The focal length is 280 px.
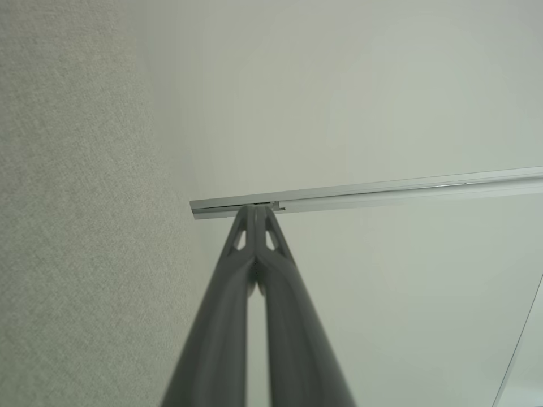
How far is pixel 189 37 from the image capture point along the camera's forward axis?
22.75 inches

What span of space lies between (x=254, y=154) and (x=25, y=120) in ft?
1.83

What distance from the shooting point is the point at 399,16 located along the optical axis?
1.809ft

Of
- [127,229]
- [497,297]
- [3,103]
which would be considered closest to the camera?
[3,103]

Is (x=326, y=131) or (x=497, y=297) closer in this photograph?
(x=326, y=131)

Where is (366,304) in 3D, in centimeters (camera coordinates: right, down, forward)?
(27.6, 29.2, 82.2)

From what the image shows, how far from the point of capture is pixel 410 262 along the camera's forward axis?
75.5 cm

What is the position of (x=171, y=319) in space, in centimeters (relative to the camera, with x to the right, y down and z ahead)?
(-11.2, 13.0, 31.3)

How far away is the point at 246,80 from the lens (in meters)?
0.62

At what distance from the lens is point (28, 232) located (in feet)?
0.51

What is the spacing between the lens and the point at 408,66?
1.951ft

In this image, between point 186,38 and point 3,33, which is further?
point 186,38

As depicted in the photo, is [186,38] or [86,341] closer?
[86,341]

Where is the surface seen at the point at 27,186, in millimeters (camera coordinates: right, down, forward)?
(-143, -10, 156)

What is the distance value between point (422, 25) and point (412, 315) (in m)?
0.76

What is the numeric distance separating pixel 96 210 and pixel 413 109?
0.66 meters

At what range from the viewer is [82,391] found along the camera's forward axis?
0.18m

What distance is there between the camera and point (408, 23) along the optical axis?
553 mm

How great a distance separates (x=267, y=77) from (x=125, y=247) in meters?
0.51

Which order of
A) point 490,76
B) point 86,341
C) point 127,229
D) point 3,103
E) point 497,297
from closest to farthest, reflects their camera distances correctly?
point 3,103 < point 86,341 < point 127,229 < point 490,76 < point 497,297

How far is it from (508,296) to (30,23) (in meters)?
1.10

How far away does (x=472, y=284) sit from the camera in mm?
773

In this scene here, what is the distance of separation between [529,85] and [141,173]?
768 mm
